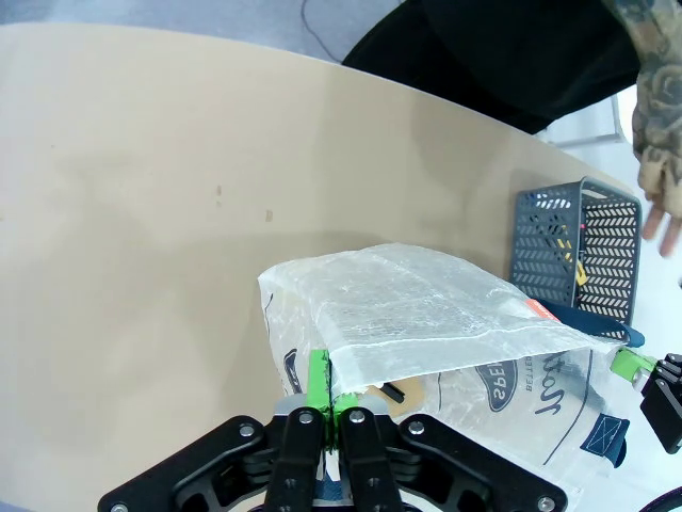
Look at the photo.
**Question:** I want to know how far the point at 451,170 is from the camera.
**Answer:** Approx. 14.8 in

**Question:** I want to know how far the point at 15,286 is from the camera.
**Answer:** Approx. 8.2 in

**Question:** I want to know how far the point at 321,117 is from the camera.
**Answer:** Approx. 12.2 in

